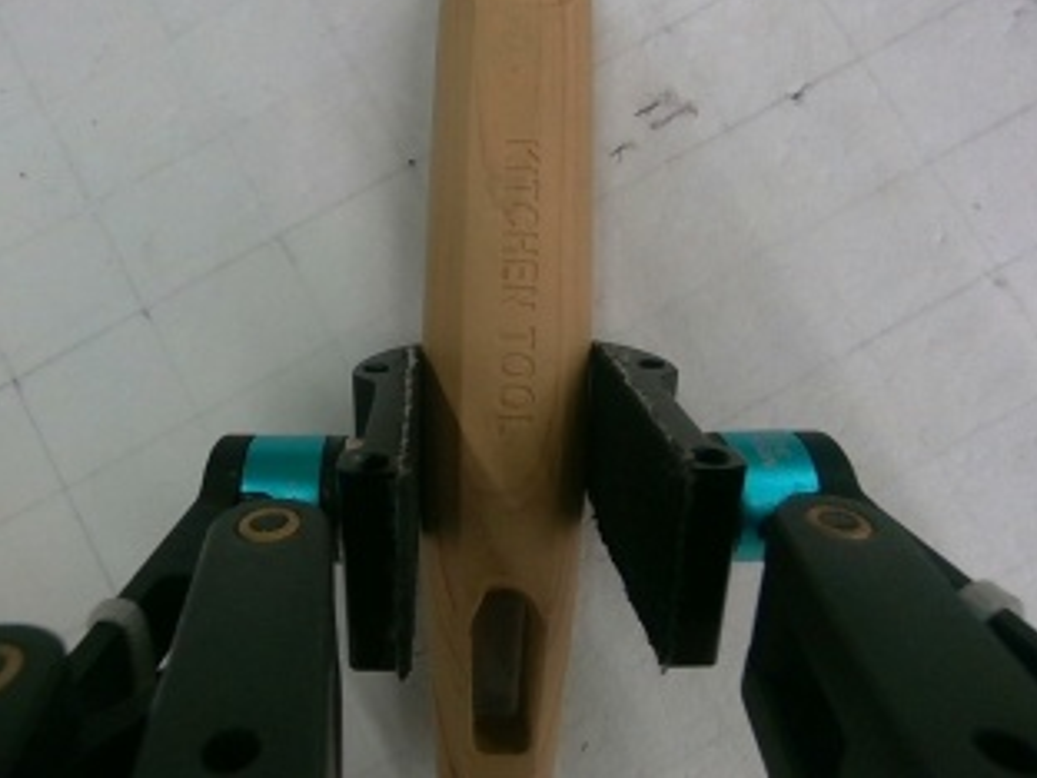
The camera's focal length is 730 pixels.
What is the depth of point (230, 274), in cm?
11.5
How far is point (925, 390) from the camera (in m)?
0.109
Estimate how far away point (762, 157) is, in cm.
11.3
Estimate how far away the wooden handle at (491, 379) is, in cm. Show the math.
Real span ≈ 1.8 cm
Edge pixels: (433, 379), (583, 379)
Span in the image = 583 - 433 = 150 px
Distance = focal length × real span / span in the image = 730 × 1.8 / 150 = 8.8 cm
